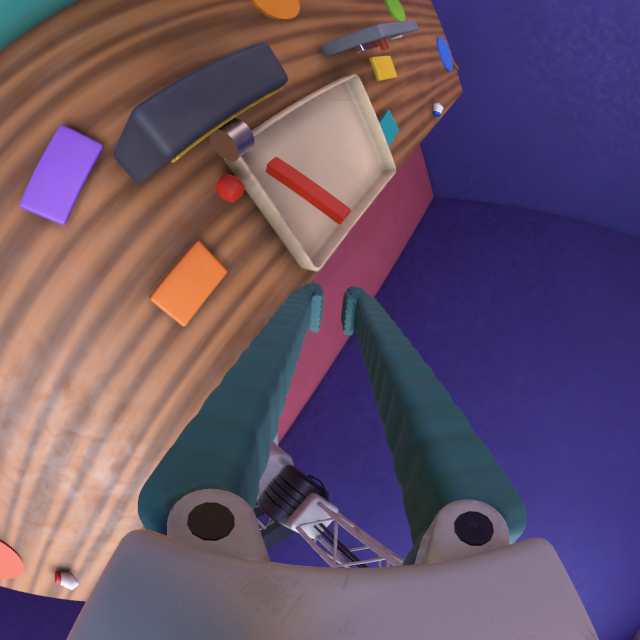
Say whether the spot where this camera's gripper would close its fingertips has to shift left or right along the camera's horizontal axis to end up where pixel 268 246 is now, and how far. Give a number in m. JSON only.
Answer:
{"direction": "left", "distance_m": 0.087}

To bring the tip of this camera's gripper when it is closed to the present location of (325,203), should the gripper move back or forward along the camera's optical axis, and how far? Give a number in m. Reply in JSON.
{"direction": "back", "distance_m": 0.093}

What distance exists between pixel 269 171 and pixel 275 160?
11 mm

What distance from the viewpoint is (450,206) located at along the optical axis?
2.256 meters

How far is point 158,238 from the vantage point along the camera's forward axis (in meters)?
0.269

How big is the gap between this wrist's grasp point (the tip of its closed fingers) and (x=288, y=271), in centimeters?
15.2

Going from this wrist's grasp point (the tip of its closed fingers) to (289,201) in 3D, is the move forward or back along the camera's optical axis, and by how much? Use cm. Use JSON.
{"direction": "forward", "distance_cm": 7.3}

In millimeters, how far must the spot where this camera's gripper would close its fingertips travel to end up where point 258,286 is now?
141

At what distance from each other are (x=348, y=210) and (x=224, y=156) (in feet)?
0.409

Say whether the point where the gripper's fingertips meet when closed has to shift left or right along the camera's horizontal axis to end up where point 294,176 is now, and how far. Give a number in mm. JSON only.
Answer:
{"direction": "left", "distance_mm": 34}

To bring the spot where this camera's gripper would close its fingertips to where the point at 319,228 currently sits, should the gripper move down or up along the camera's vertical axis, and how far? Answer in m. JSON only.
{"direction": "up", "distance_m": 0.133}

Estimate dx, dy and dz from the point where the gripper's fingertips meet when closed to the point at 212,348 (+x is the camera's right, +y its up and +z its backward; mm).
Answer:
(-161, -53, -60)

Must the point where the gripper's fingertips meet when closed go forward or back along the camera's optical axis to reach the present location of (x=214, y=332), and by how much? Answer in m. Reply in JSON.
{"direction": "forward", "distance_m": 0.057}

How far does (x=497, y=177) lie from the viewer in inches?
71.11

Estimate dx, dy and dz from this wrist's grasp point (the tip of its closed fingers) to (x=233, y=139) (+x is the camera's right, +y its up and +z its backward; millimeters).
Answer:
(-84, 133, 115)

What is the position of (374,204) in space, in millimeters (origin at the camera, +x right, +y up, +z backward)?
(369, 783, -1761)

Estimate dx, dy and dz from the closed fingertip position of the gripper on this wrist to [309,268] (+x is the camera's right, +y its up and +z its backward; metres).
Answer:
(-0.029, 0.064, -0.112)

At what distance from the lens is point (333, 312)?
1.747 metres

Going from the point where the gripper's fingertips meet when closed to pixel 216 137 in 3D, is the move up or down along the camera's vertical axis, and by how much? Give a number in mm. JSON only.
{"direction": "up", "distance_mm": 143}
